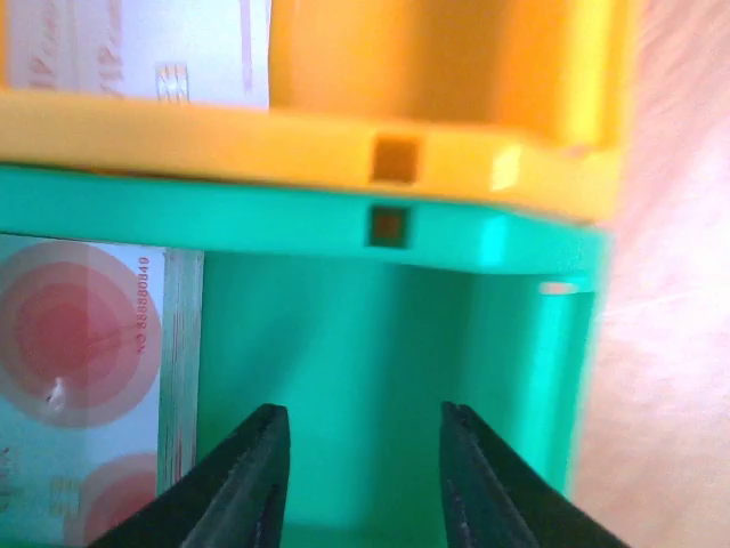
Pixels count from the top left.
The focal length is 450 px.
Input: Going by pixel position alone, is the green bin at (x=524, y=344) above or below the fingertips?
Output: above
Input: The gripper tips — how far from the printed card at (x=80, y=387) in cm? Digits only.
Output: 8.0
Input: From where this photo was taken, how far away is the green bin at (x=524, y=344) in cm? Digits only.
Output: 10.2
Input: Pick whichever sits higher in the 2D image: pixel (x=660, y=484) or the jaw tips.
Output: the jaw tips
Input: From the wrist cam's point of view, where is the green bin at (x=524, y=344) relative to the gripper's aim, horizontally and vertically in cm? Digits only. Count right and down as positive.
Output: (3.6, -1.3)
